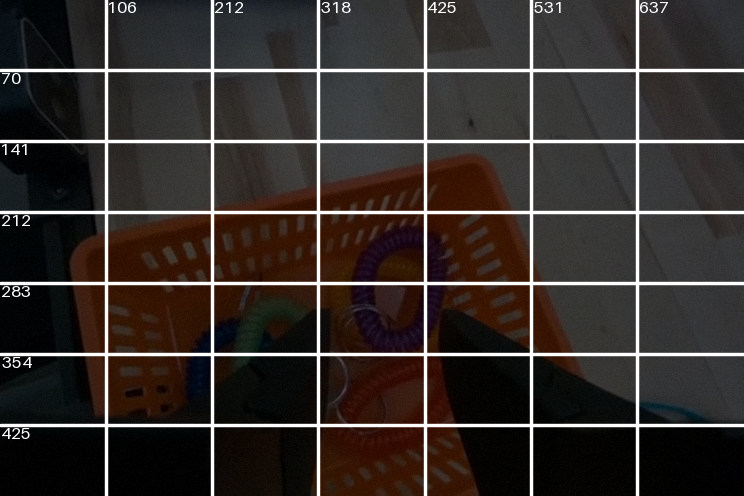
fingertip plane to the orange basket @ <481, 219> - 3.1 in.
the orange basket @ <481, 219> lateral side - Right.
